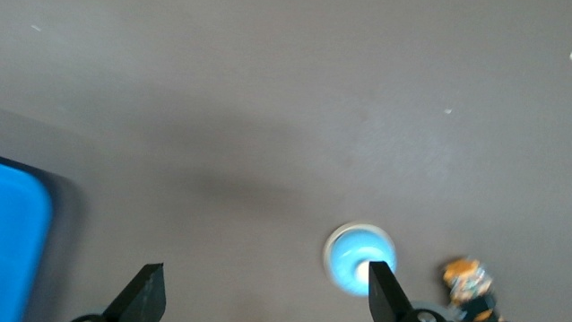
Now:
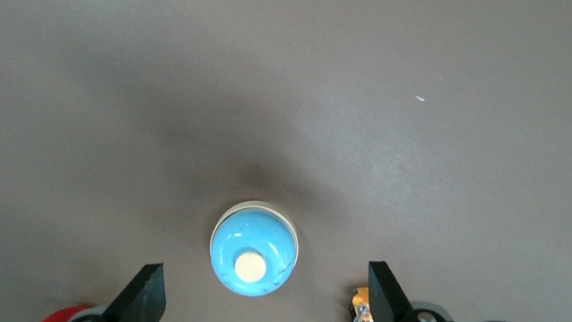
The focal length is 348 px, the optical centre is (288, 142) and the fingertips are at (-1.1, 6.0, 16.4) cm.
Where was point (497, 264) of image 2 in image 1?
[546, 217]
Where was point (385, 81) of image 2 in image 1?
[418, 106]
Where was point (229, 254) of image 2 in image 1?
[348, 267]
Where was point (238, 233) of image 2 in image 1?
[349, 251]
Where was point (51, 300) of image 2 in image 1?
out of view
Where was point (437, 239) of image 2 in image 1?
[494, 212]
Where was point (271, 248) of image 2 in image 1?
[377, 254]
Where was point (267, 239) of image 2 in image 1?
[372, 249]
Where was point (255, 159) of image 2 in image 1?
[340, 192]
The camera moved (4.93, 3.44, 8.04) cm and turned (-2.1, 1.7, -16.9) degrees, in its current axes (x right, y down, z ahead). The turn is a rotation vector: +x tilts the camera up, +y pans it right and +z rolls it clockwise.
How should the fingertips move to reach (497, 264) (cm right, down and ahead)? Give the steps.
Same point in image 1: (546, 217)
Lens distortion: small
Corrected for the turn = (546, 217) rotated by (2.1, -1.7, 16.9) degrees = (498, 270)
Shift in y = 270 - 264 = 6 px, too small to triangulate
Depth by eye ≈ 25.9 cm
Right of the camera ≈ 15.7 cm
Down from the camera ≈ 9.2 cm
Offset = (right, down, depth) - fingertips = (15.7, 9.2, 25.9) - (-1.1, 6.0, 16.4) = (16.8, 3.2, 9.5) cm
Is that point where the fingertips would close? no
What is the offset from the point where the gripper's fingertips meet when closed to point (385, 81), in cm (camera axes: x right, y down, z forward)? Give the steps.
Same point in image 1: (418, 106)
Lens distortion: small
Corrected for the turn = (418, 106) rotated by (2.1, -1.7, 16.9) degrees = (413, 131)
Shift in y = 131 - 81 = 50 px
Pixels from centre = 131 - 142 = -11 px
Depth = (focal length × move down - pixels from centre × move ahead) / shift = (348 × 3.44 - (-11) × 8.04) / 50 = (1197.12 - (-88.44)) / 50 = 1285.56 / 50 = 25.7 cm
Right of the camera = (x - centre x) × depth / focal length = (385 - 288) × 25.7 / 348 = 7.2 cm
Down from the camera = (y - centre y) × depth / focal length = (81 - 142) × 25.7 / 348 = -4.5 cm
Offset = (right, down, depth) - fingertips = (7.2, -4.5, 25.7) - (-1.1, 6.0, 16.4) = (8.3, -10.5, 9.3) cm
Is that point where the fingertips would close? no
